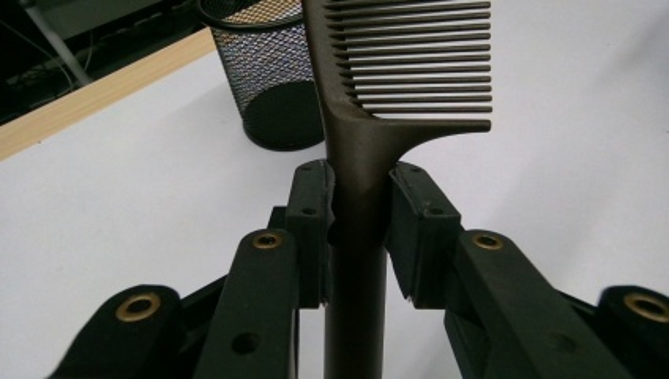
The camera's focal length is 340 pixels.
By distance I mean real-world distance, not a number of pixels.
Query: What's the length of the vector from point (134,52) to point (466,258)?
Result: ~197.9cm
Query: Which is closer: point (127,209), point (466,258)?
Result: Point (466,258)
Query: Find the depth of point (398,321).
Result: ~17.7cm
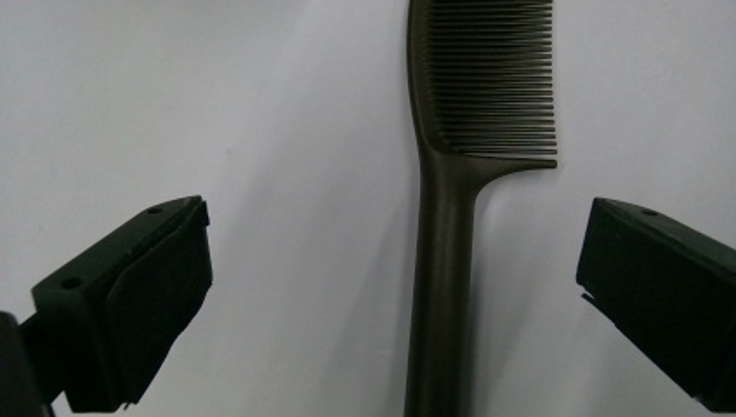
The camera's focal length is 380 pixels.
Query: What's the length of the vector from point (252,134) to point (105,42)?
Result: ~10.0cm
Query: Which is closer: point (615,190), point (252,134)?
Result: Point (615,190)
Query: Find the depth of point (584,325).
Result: ~12.6cm
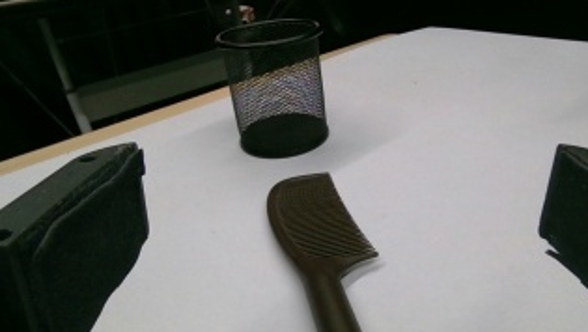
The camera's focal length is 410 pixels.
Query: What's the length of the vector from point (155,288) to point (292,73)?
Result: ~18.0cm
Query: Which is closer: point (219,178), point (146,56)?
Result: Point (219,178)
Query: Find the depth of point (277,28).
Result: ~36.5cm
